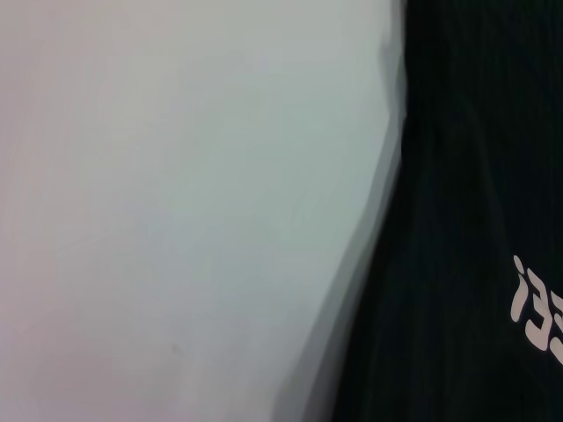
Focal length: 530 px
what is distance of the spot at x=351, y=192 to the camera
Depth: 9.9 inches.
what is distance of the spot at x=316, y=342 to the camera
Depth: 8.3 inches.
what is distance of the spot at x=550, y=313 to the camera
Depth: 15.1 inches.
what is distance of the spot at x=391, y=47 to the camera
Depth: 12.3 inches.
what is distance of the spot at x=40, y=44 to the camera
Depth: 6.2 inches.
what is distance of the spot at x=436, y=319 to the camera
Depth: 10.5 inches.
